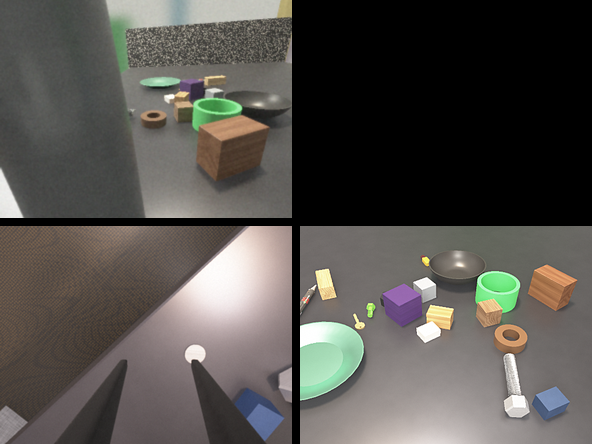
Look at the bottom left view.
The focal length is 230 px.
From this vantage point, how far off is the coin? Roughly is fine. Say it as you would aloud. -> Twenty-two centimetres.
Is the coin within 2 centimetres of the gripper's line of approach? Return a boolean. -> False
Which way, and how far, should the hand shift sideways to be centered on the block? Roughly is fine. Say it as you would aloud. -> Right: nine centimetres.
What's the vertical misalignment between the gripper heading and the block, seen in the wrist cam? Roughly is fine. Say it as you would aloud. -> Down: eight centimetres.
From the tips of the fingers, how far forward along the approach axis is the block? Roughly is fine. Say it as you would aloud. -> Seven centimetres.
